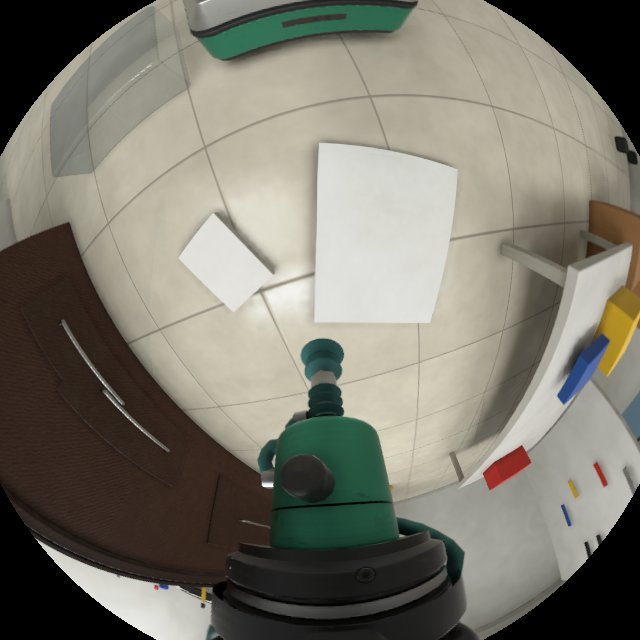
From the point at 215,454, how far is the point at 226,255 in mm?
1066

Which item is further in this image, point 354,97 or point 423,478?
point 423,478

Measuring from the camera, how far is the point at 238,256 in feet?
1.590

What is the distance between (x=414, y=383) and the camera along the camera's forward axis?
783mm

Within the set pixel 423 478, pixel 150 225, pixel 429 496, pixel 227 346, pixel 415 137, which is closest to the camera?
pixel 415 137

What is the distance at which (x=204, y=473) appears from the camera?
0.791m

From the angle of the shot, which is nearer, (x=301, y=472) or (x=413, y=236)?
(x=301, y=472)

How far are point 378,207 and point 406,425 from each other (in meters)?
0.997

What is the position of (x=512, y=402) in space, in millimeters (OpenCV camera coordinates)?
(1357, 582, 1018)

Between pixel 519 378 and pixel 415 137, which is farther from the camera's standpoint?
pixel 519 378

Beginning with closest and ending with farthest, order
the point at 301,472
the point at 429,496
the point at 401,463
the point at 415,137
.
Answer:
the point at 301,472
the point at 415,137
the point at 401,463
the point at 429,496

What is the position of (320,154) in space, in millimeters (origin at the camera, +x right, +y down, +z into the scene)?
(1, -354, 369)

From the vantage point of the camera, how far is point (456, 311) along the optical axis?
62.1 cm

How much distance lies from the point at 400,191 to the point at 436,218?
11.7 cm

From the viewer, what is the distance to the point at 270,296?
0.575 metres

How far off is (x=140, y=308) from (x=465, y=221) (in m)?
1.065

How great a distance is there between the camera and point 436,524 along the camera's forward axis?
1662 millimetres

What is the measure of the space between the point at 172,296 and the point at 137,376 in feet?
1.434

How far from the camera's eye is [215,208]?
44.5cm

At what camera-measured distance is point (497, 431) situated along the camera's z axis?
1.253 metres

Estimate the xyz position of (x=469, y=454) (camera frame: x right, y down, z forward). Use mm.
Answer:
(1424, 1281, 1432)

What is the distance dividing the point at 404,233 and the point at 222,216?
1.467 ft

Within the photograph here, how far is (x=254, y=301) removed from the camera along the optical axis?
58.1 centimetres
